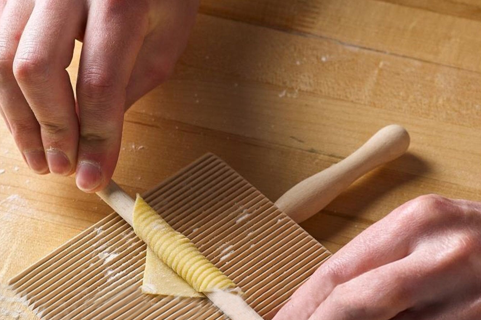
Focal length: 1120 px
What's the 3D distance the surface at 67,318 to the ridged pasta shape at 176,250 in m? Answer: 0.049 m
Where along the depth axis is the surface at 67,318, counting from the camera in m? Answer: 0.426 m
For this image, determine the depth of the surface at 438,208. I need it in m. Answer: 0.392 m
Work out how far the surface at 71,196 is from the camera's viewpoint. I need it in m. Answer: 0.479 m
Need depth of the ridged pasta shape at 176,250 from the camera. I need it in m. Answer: 0.430 m
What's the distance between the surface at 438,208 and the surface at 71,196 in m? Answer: 0.164 m
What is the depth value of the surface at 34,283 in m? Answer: 0.434 m
